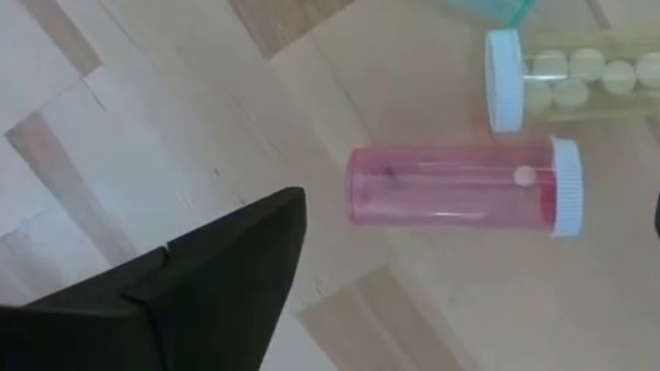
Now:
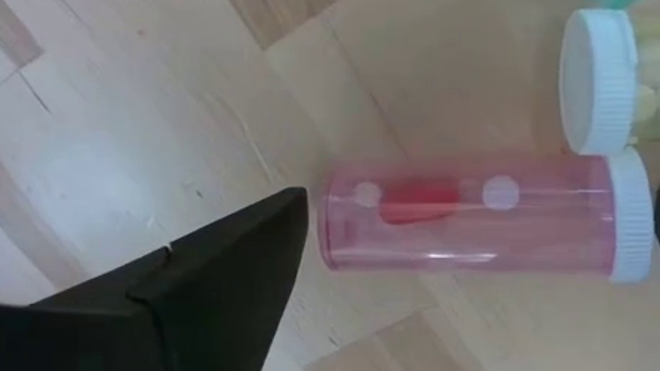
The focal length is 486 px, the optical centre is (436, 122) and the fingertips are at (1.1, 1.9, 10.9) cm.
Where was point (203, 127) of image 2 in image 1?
[222, 120]
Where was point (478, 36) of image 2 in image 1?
[424, 49]
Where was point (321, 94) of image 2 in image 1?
[310, 93]
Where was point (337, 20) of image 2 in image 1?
[321, 37]
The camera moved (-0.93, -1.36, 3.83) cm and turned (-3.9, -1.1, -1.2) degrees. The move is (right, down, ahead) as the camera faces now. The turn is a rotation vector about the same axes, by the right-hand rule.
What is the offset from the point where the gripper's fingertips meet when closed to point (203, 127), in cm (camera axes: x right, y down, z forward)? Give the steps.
Same point in image 1: (222, 120)
Lens distortion: small
Corrected for the turn = (222, 120) rotated by (3.9, 1.1, 1.2) degrees = (233, 83)
Parallax in y = 83 - 127 = -44 px
Pixels from centre = 83 - 122 = -39 px
Depth = (focal length * move down - pixels from centre * move ahead) / parallax = (486 * (-1.36) - (-39) * 3.83) / (-44) = (-660.96 - (-149.37)) / (-44) = -511.59 / (-44) = 11.6 cm
Right of the camera = (x - centre x) * depth / focal length = (203 - 436) * 11.6 / 486 = -5.6 cm
Down from the camera = (y - centre y) * depth / focal length = (127 - 122) * 11.6 / 486 = 0.1 cm
From the fingertips = (right, down, depth) - fingertips = (-5.6, 0.1, 11.6) - (1.1, 1.9, 10.9) = (-6.7, -1.8, 0.7) cm
Between the fingers? no
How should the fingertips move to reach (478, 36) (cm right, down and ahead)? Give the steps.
Same point in image 1: (424, 49)
Lens distortion: small
Corrected for the turn = (424, 49) rotated by (3.9, 1.1, 1.2) degrees = (435, 15)
Parallax in x = 435 - 478 = -43 px
Pixels from centre = 435 - 436 = -1 px
Depth = (focal length * move right - pixels from centre * move ahead) / parallax = (486 * (-0.93) - (-1) * 3.83) / (-43) = (-451.98 - (-3.83)) / (-43) = -448.15 / (-43) = 10.4 cm
Right of the camera = (x - centre x) * depth / focal length = (478 - 436) * 10.4 / 486 = 0.9 cm
Down from the camera = (y - centre y) * depth / focal length = (36 - 122) * 10.4 / 486 = -1.8 cm
From the fingertips = (right, down, depth) - fingertips = (0.9, -1.8, 10.4) - (1.1, 1.9, 10.9) = (-0.2, -3.7, -0.5) cm
Between the fingers? no
